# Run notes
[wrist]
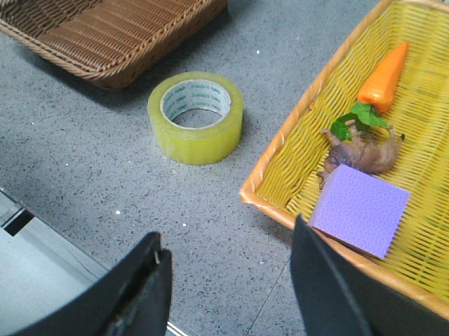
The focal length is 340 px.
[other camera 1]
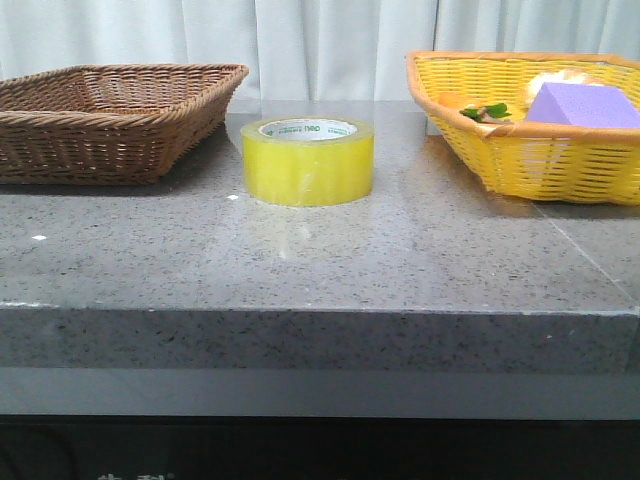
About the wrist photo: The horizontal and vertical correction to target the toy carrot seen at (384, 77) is 19.5 cm right and 1.6 cm up.
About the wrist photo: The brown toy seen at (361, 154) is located 28.8 cm from the end effector's fingertips.
